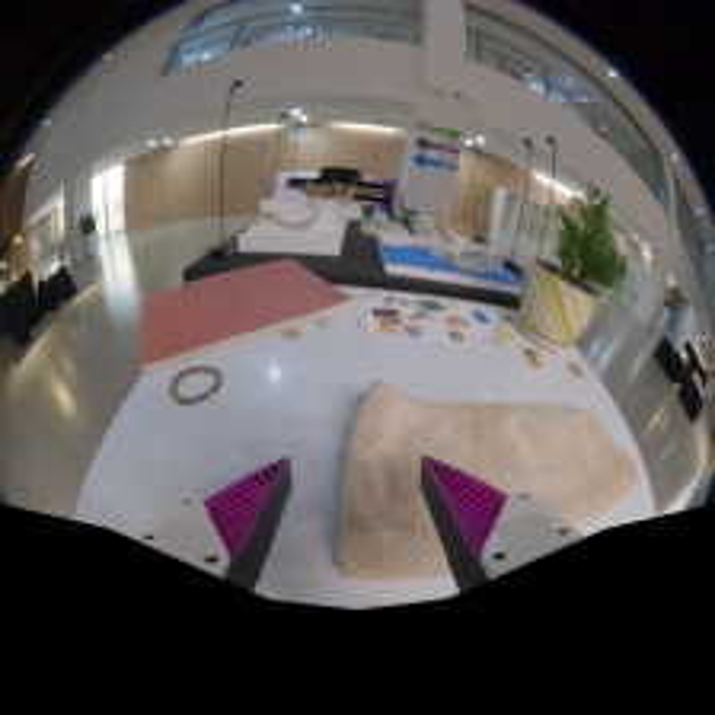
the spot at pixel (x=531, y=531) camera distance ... 68mm
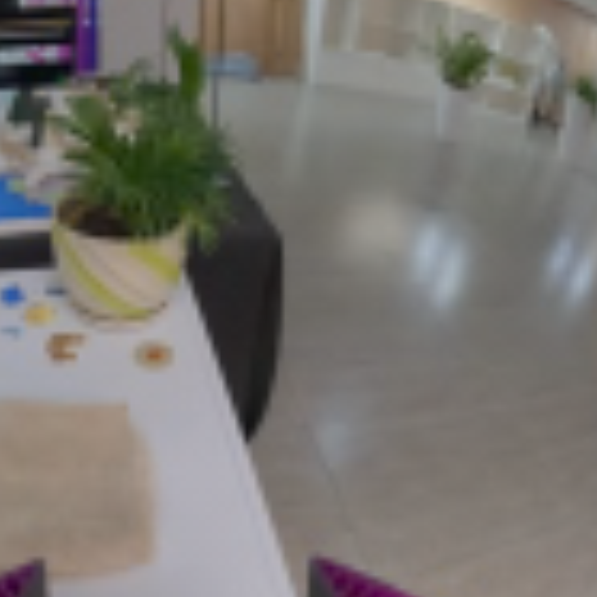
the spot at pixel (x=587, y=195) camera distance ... 5033mm
